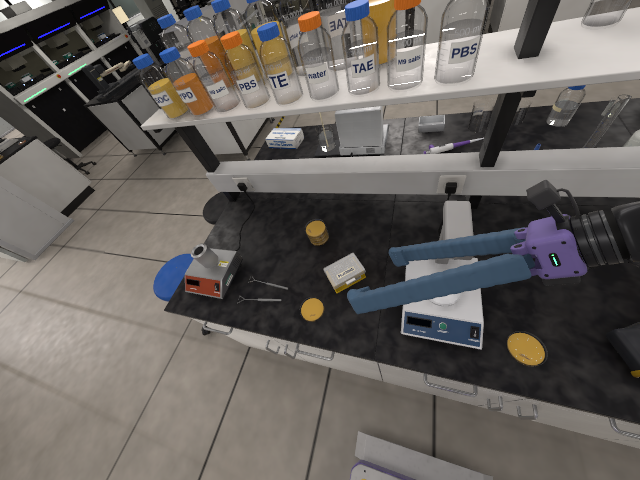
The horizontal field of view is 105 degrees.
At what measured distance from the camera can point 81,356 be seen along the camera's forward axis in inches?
80.71

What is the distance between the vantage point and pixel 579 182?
0.77m

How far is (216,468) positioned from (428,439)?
1.18 meters

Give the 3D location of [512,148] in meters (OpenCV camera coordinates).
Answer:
(0.877, -0.417, 1.123)

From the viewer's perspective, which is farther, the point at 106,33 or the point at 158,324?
the point at 106,33

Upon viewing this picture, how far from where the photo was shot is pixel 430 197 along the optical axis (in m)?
1.07

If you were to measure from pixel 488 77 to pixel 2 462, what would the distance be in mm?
3405

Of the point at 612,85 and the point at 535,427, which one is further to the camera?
the point at 612,85

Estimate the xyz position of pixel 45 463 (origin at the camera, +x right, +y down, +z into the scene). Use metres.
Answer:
(-1.817, 1.479, 1.631)

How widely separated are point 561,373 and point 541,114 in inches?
47.31

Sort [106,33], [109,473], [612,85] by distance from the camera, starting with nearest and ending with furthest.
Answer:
[109,473] < [612,85] < [106,33]

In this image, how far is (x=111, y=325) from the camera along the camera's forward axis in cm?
216.2

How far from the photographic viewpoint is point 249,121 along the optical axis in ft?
10.08

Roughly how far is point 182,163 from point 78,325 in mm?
2295

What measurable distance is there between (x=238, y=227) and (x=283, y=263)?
362 millimetres

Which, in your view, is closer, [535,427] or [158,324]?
[535,427]

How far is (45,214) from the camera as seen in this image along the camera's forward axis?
307.4 cm

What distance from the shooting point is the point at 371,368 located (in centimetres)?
106.0

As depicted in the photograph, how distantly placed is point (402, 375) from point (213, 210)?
63.45 inches

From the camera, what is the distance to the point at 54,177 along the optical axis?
327.2 cm

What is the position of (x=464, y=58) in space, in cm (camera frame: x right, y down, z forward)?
(31.2, -39.2, 53.2)

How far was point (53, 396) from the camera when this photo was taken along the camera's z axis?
1899mm

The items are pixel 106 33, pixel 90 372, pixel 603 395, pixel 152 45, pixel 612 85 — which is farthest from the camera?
pixel 106 33
